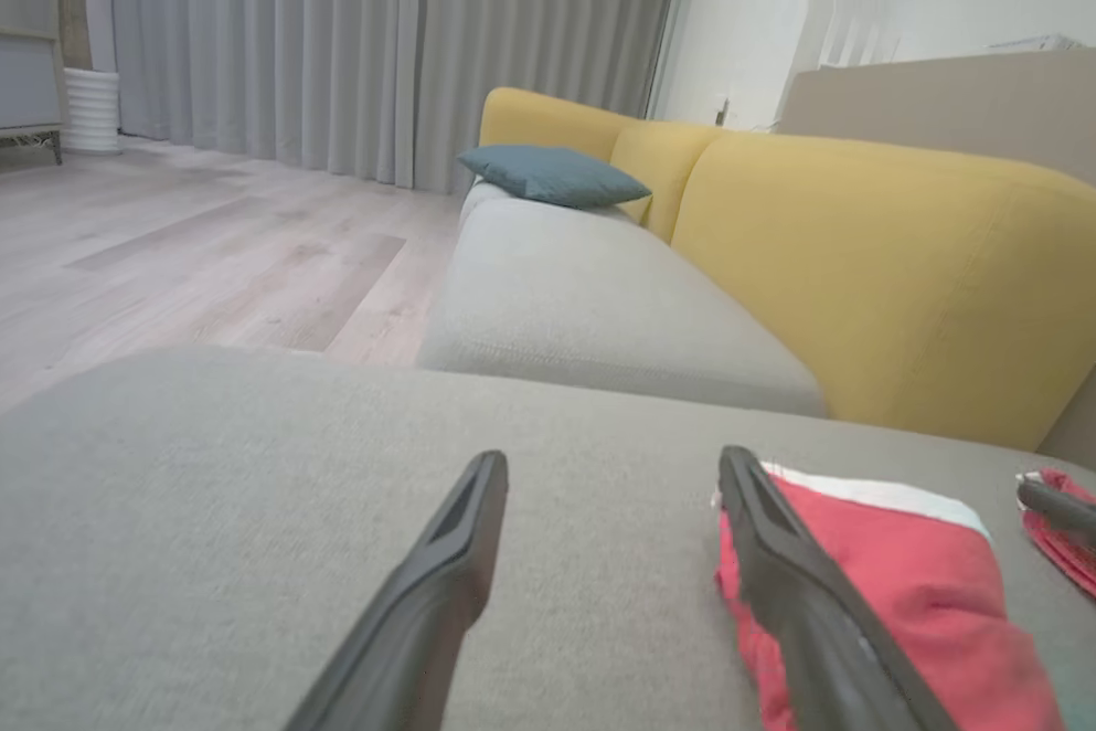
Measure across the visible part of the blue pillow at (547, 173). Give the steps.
True span ≈ 65.2 cm
Edges: (460, 156), (649, 194)
Span in pixels = √((649 − 460)² + (194 − 156)²) = 193 px
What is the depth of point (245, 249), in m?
1.732
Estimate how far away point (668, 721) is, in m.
0.222
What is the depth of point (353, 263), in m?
1.844
